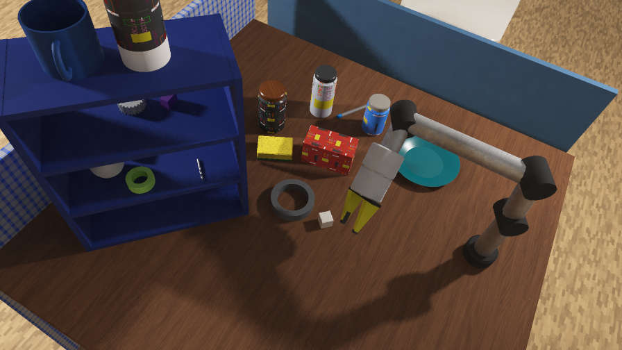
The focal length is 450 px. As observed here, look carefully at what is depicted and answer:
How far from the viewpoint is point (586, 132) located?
221.2cm

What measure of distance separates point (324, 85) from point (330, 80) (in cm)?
2.0

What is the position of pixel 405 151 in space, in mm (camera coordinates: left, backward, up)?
(-253, -1223, 64)

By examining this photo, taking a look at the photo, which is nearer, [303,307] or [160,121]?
[160,121]

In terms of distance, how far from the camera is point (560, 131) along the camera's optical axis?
137.8 centimetres

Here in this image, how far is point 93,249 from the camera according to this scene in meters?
0.988

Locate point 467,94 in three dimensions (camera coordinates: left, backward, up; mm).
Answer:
(-499, -1450, 255)

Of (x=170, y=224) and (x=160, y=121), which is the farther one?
(x=170, y=224)

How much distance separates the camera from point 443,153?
1.226 m

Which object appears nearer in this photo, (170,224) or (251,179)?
(170,224)

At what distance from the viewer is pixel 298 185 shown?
3.643ft

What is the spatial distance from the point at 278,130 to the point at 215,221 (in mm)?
311

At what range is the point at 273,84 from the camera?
1.146 m

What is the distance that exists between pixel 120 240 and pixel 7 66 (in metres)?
0.433

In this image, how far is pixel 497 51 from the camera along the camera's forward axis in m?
1.297

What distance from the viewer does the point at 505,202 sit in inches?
36.07

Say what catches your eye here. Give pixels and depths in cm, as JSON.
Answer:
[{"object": "jar", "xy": [323, 91], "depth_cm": 118.6}, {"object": "cube", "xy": [325, 219], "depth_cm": 105.3}, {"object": "sponge", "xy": [275, 148], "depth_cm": 116.0}, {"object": "plate", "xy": [427, 163], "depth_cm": 120.8}]

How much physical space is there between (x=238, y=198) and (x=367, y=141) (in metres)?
0.391
